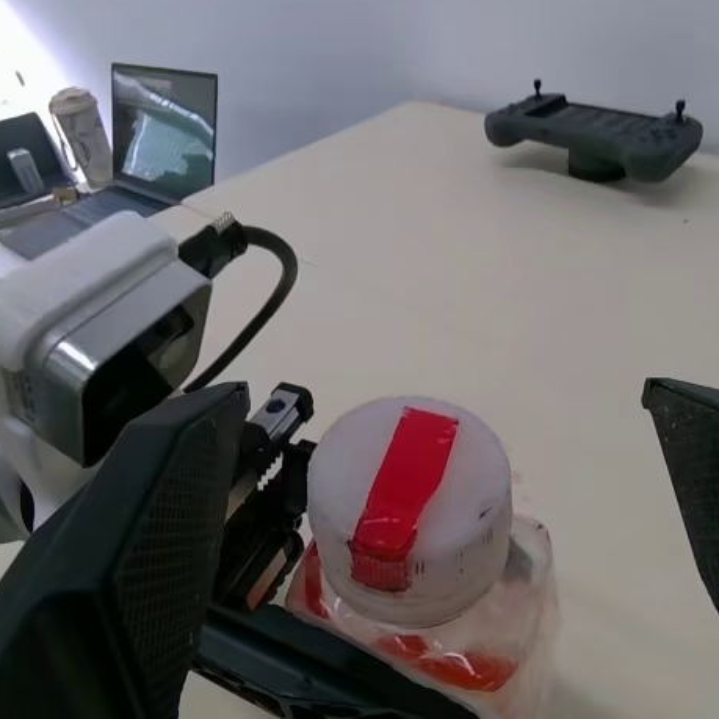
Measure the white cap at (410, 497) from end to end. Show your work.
True size: about 4.1 cm
Edge pixels: (410, 398), (410, 625)
Size in pixels = 625 - 398 = 227 px
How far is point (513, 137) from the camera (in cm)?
62.3
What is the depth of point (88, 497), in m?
0.07
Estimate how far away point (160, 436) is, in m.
0.07
